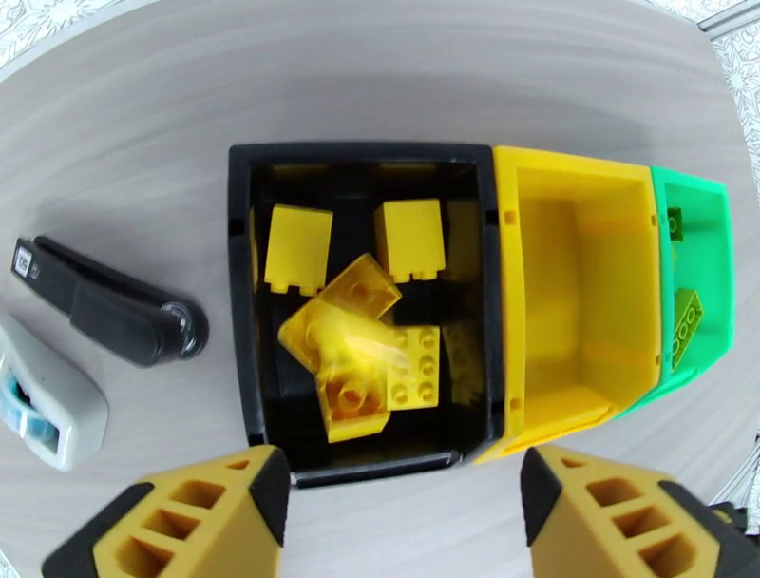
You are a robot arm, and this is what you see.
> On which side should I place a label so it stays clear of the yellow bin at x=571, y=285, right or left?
left
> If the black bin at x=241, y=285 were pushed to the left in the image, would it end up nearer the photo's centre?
no
